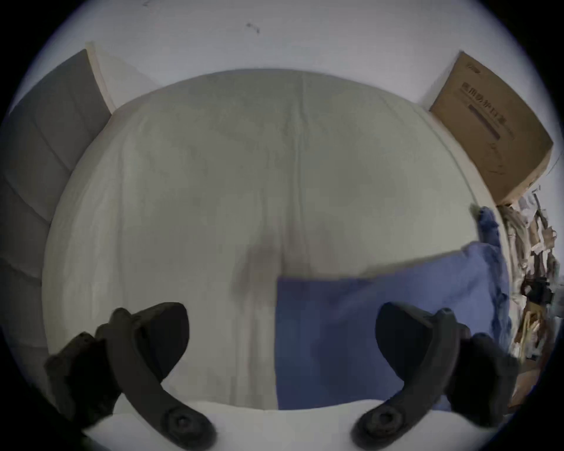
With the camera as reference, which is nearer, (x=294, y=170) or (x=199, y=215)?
(x=199, y=215)

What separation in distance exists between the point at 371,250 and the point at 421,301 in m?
0.094

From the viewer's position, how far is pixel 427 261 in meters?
0.146

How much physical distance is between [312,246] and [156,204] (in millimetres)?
167

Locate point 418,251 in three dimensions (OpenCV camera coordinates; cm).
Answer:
(15.8, 2.9, 15.1)

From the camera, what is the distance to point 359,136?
0.229 metres

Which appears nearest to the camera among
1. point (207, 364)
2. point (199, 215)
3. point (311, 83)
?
point (207, 364)

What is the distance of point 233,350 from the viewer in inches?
4.19

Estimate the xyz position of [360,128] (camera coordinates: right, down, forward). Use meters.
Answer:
(0.137, -0.171, 0.240)

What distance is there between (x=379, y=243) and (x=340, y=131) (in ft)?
0.599

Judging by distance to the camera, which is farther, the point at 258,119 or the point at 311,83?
the point at 311,83

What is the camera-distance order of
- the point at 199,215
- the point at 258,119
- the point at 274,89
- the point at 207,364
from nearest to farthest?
1. the point at 207,364
2. the point at 199,215
3. the point at 258,119
4. the point at 274,89

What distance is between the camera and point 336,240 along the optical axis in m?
0.147

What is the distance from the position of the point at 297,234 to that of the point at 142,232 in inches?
6.15

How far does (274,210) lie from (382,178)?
0.501 feet

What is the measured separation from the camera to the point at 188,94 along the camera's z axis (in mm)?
269

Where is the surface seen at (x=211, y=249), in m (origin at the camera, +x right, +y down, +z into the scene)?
(-0.061, 0.020, 0.134)

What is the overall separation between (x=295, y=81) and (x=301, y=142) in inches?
11.16

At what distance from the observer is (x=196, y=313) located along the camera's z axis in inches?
4.39

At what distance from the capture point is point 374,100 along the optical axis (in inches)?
13.12

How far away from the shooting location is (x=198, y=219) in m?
0.144

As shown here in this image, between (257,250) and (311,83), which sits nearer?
(257,250)

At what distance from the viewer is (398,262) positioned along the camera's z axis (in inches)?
5.64
